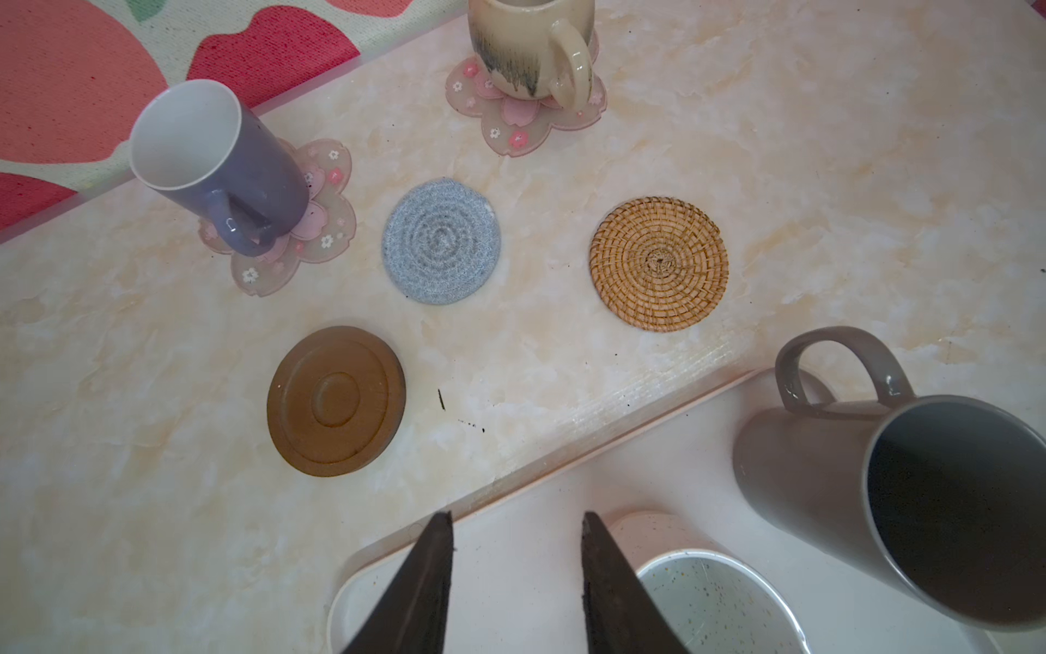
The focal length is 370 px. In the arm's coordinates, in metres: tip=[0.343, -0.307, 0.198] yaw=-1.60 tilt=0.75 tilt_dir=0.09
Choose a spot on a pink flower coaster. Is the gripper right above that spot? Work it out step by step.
Pink flower coaster: at (331, 232)
Where the gripper would land: (537, 465)
Error right in the image ≈ -0.184 m
Error up in the image ≈ 0.186 m
Image right, in the arm's axes = (cos(yaw), sin(yaw)) = (cos(-1.60), sin(-1.60)) = (-0.029, -1.000)
Image up, in the arm's axes = (-sin(yaw), cos(yaw)) = (1.000, -0.029)
Move = error right · image right + error up · image up = -0.184 · (-0.029, -1.000) + 0.186 · (1.000, -0.029) = (0.191, 0.179) m
Target = tip + move = (0.343, -0.307) + (0.191, 0.179) = (0.534, -0.128) m
Distance to move = √(0.191² + 0.179²) = 0.262 m
Lined up (within 0.02 m)? 0.262 ≥ 0.02, so no
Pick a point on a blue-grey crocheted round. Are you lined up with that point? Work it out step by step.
Blue-grey crocheted round: at (442, 240)
Where the gripper would land: (537, 465)
Error right in the image ≈ -0.078 m
Error up in the image ≈ 0.170 m
Image right, in the arm's axes = (cos(yaw), sin(yaw)) = (cos(-1.60), sin(-1.60)) = (-0.029, -1.000)
Image up, in the arm's axes = (-sin(yaw), cos(yaw)) = (1.000, -0.029)
Move = error right · image right + error up · image up = -0.078 · (-0.029, -1.000) + 0.170 · (1.000, -0.029) = (0.172, 0.073) m
Target = tip + move = (0.343, -0.307) + (0.172, 0.073) = (0.515, -0.234) m
Distance to move = √(0.172² + 0.073²) = 0.187 m
Lined up (within 0.02 m)? 0.187 ≥ 0.02, so no
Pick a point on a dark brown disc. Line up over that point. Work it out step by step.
Dark brown disc: at (335, 401)
Where the gripper would land: (537, 465)
Error right in the image ≈ -0.159 m
Error up in the image ≈ 0.044 m
Image right, in the arm's axes = (cos(yaw), sin(yaw)) = (cos(-1.60), sin(-1.60)) = (-0.029, -1.000)
Image up, in the arm's axes = (-sin(yaw), cos(yaw)) = (1.000, -0.029)
Move = error right · image right + error up · image up = -0.159 · (-0.029, -1.000) + 0.044 · (1.000, -0.029) = (0.049, 0.158) m
Target = tip + move = (0.343, -0.307) + (0.049, 0.158) = (0.392, -0.149) m
Distance to move = √(0.049² + 0.158²) = 0.165 m
Lined up to begin with (within 0.02 m)? 0.165 ≥ 0.02, so no
